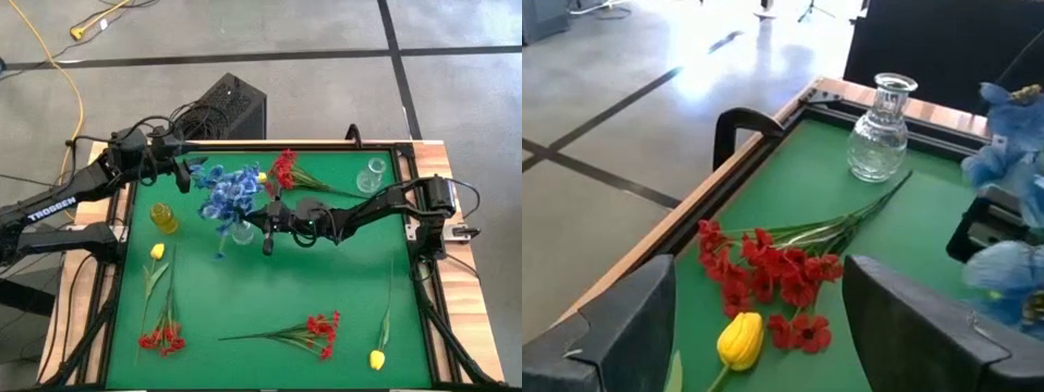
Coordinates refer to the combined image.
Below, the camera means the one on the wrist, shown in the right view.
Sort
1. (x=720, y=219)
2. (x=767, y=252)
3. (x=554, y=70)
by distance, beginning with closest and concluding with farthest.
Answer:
1. (x=767, y=252)
2. (x=720, y=219)
3. (x=554, y=70)

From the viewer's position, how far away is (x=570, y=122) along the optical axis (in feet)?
7.417

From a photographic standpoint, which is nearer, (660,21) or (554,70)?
(554,70)

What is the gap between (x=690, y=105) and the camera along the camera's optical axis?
8.423ft

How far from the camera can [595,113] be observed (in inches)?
93.36

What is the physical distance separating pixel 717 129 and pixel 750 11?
376.3 cm

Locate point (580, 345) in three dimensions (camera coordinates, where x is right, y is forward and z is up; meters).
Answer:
(-0.029, 0.059, -0.021)

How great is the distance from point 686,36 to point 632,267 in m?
3.393

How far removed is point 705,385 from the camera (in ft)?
1.180

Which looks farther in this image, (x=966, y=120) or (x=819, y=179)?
(x=966, y=120)

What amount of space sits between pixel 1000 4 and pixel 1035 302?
5.604 feet

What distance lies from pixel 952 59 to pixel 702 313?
1672 millimetres

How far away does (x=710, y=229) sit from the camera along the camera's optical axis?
0.469 metres

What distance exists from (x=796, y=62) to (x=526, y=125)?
1889 millimetres

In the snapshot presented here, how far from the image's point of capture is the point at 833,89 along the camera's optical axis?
0.846 meters

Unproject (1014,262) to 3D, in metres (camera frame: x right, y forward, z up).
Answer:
(0.128, 0.270, -0.037)

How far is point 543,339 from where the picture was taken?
6.1 centimetres

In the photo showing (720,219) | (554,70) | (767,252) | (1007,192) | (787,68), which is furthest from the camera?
(787,68)

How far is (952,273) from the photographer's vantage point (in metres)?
0.513

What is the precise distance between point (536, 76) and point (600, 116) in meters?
0.730

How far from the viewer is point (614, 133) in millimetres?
2234

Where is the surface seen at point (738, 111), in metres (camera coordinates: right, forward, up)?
(-0.069, 0.660, 0.124)

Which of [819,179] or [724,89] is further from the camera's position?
[724,89]
